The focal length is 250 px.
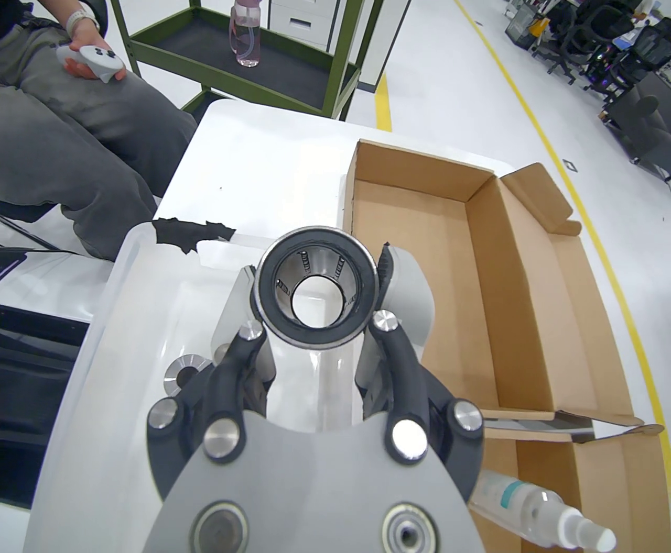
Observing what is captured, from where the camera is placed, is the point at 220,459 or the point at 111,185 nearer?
the point at 220,459

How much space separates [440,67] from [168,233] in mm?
2720

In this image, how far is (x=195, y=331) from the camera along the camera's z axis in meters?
0.268

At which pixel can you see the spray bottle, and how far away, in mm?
[529,506], 161 mm

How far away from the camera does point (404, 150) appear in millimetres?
344

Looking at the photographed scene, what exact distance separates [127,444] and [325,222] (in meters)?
0.319

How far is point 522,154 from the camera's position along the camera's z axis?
1.680 meters

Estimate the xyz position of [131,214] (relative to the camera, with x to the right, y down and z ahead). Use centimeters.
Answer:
(-39.4, -10.6, 49.5)

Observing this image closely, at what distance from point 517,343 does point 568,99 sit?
148.94 inches

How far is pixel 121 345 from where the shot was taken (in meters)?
0.242

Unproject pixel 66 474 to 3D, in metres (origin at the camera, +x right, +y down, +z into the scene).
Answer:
(-0.220, 0.176, 0.186)

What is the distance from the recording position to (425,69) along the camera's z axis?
1971 mm

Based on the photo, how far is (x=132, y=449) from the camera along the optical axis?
0.214m

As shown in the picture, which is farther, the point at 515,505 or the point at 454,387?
the point at 454,387

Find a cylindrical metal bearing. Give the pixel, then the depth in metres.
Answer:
[316, 293], 0.302 metres

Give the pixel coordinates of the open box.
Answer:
[446,293]

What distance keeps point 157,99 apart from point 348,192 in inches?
17.75

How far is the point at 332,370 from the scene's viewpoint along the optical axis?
0.252 meters

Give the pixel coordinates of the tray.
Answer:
[120,324]

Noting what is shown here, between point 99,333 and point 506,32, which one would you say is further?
point 506,32

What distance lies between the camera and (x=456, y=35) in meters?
2.506
